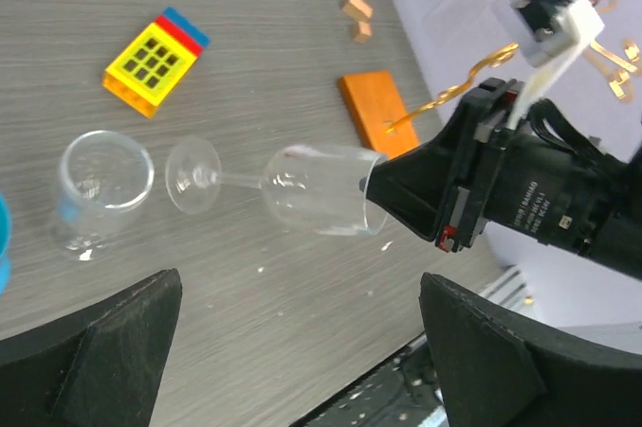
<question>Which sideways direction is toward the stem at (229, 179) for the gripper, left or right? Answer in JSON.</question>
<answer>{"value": "left"}</answer>
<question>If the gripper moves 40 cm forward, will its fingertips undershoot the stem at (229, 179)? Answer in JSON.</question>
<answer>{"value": false}</answer>
